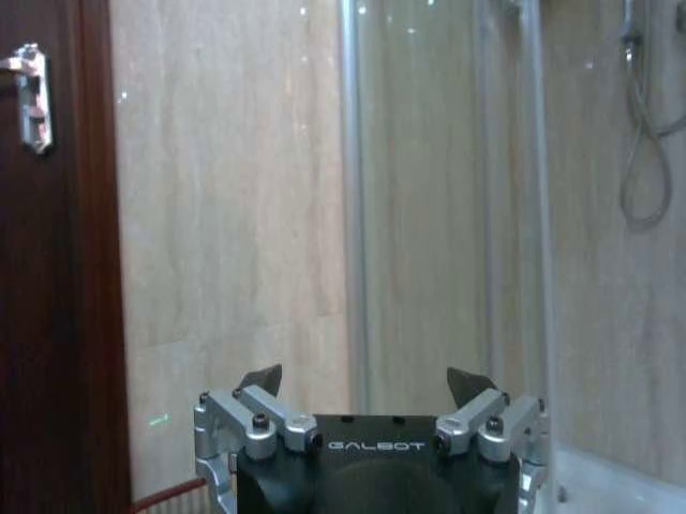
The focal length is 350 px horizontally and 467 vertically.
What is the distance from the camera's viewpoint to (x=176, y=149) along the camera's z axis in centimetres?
69.2

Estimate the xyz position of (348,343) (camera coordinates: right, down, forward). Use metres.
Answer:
(0.010, 0.160, 0.892)

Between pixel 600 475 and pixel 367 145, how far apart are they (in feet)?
3.62

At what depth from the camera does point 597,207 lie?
1166 millimetres

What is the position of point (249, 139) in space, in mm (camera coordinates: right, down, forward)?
(-209, -196, 773)

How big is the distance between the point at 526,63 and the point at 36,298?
0.92 meters

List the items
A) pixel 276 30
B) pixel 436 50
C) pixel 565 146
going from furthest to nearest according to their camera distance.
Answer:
pixel 565 146, pixel 276 30, pixel 436 50

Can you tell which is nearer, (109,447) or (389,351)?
(109,447)

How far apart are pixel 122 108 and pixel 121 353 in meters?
0.33

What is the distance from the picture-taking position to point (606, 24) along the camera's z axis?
115.0 cm

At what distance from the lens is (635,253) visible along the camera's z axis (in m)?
1.09

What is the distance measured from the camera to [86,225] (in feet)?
1.98

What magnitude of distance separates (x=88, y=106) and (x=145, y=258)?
0.699 feet

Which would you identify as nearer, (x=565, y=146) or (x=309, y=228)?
(x=309, y=228)

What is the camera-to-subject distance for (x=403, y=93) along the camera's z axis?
2.589 ft

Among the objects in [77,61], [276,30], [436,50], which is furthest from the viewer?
[276,30]

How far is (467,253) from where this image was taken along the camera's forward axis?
650 millimetres

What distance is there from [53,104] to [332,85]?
57.6cm

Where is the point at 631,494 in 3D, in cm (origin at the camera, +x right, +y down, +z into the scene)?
(87.5, 53.9, 106.5)

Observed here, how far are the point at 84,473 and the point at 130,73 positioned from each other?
54.2 cm

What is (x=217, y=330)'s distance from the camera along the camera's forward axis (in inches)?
28.83

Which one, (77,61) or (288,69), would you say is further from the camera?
(288,69)

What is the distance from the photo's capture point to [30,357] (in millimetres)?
646
